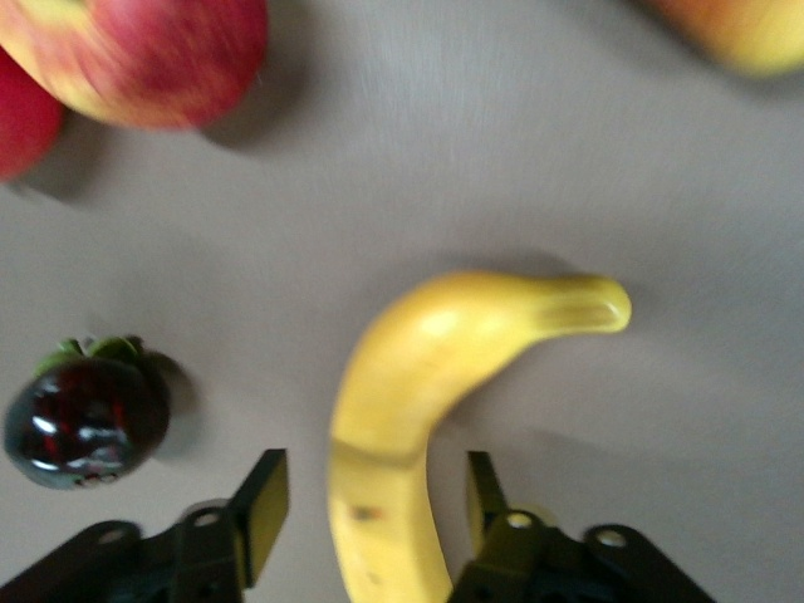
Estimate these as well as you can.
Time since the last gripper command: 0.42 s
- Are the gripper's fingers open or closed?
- Open, with a gap between them
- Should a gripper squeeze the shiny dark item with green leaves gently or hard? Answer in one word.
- Gently
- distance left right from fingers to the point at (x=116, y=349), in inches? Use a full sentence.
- Compared with the fingertips, the point at (x=116, y=349) sits off to the side by 5 inches left.
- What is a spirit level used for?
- A spirit level is used to check whether a surface is perfectly horizontal or vertical.
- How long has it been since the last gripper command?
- It has been 0.42 seconds since the last gripper command.
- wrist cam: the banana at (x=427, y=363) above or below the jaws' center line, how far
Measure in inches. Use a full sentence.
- In the gripper's frame, the banana at (x=427, y=363) sits relative to its pointing line, up or down, at 2 inches up.
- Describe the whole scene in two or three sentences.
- Several pieces of fruit, or fruit-like models, lie spread out on a plain grey surface. A yellow banana is near the middle, a glossy dark item with green leaves is on the left, and red and yellow fruits are partly visible at the top. Two black gripper fingers reach in from the bottom edge.
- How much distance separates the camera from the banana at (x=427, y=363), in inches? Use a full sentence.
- The range from the camera to the banana at (x=427, y=363) is 6 inches.
